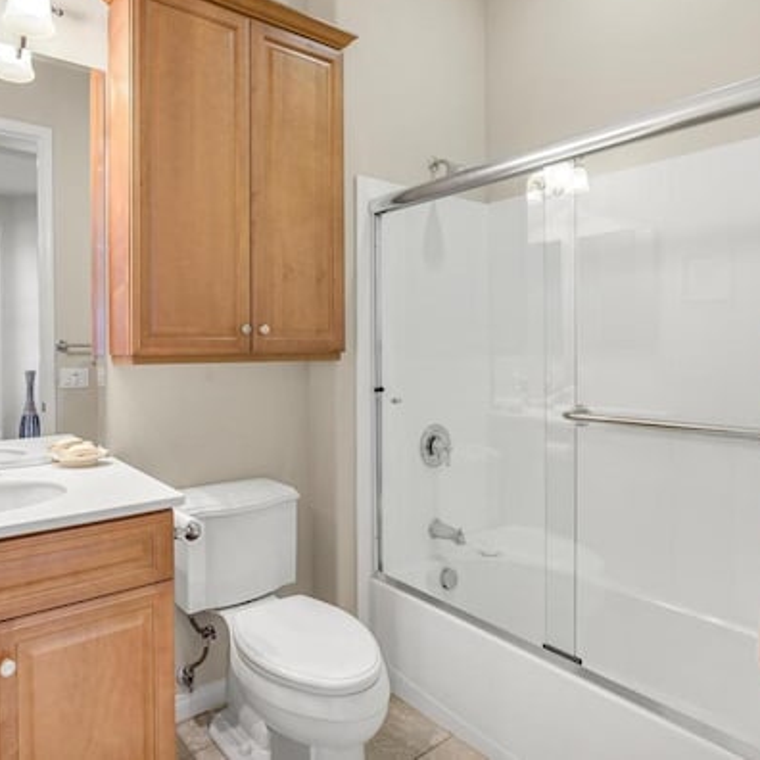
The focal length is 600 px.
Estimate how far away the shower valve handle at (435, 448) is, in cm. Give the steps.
Edge pixels: (435, 424), (435, 468)
Actual span ≈ 17.1 cm
Span in the image = 468 - 424 = 44 px
Depth = focal length × actual span / span in the image = 600 × 17.1 / 44 = 233.2 cm
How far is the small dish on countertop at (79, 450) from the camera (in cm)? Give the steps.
Edge pixels: (49, 453), (109, 453)
Actual span ≈ 17.0 cm
Span in the image = 109 - 49 = 60 px
Depth = focal length × actual span / span in the image = 600 × 17.0 / 60 = 170.0 cm
